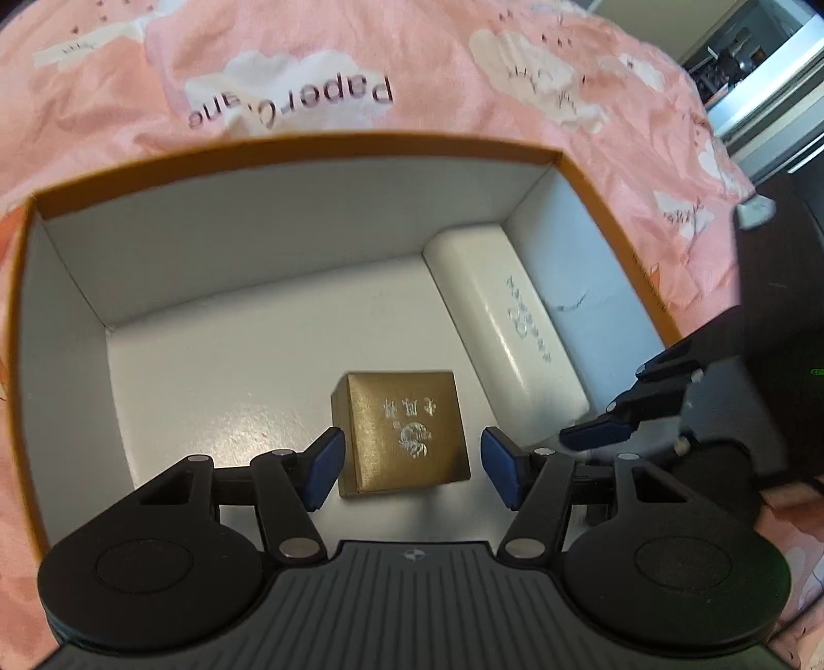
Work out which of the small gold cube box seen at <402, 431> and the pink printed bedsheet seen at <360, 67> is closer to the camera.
small gold cube box

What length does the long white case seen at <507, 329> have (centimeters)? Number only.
13.7

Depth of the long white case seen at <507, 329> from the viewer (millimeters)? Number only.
218

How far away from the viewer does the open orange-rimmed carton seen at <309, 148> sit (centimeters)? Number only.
12.8

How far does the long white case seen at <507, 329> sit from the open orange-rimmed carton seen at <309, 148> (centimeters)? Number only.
14.6

